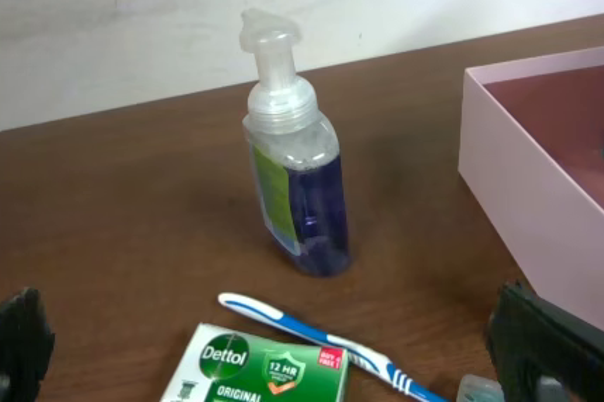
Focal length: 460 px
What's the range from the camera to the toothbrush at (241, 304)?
About 29.6 cm
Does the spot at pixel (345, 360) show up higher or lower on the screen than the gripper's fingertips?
Lower
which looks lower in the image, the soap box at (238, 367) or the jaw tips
The soap box at (238, 367)
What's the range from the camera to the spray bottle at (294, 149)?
About 26.3 cm
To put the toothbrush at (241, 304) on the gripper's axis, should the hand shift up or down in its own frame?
Down
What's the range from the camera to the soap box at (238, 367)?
About 23.5 cm
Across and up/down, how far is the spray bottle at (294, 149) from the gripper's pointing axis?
Right: 1.3 cm, then down: 4.3 cm
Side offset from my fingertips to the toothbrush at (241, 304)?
Left: 2.0 cm
